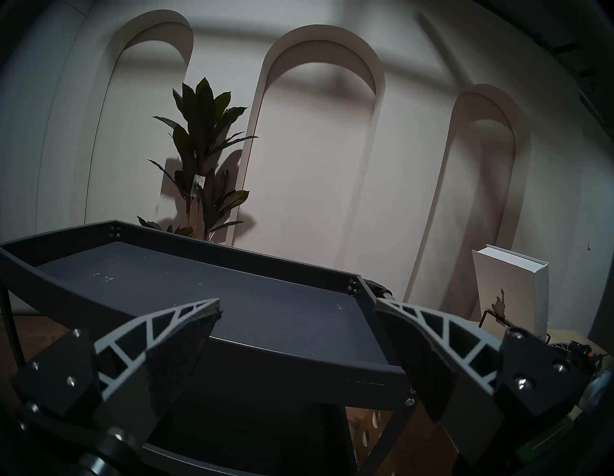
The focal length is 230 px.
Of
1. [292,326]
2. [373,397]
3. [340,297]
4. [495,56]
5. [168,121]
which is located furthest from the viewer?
[495,56]

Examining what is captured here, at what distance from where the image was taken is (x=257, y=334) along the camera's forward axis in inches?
13.96

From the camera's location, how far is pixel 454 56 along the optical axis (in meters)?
1.359

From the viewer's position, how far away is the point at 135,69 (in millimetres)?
1494

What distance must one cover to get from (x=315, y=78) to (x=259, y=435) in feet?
6.259

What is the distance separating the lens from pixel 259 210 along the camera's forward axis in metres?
1.702

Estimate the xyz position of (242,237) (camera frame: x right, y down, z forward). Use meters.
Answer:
(-0.447, 0.005, 1.734)

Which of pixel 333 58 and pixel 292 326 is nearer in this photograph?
pixel 292 326

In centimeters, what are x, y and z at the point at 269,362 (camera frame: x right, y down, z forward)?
(-3.5, 13.2, 23.7)

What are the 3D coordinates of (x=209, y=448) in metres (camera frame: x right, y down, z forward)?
(-0.175, 0.398, 0.364)

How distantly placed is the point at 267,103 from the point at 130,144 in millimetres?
1090

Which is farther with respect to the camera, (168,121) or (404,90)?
(404,90)

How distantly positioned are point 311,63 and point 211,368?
1901 mm

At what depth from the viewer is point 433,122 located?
1.435 metres

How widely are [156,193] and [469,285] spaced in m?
2.610

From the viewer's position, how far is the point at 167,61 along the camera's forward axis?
149.6 centimetres

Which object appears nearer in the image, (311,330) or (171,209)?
(311,330)

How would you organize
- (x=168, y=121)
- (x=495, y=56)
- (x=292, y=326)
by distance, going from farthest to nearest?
1. (x=495, y=56)
2. (x=168, y=121)
3. (x=292, y=326)

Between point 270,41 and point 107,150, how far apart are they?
147.0 centimetres

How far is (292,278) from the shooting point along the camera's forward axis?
58.3cm

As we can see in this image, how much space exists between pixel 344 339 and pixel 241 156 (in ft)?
4.402

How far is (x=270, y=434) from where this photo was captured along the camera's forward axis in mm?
428

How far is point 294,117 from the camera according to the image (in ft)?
5.246
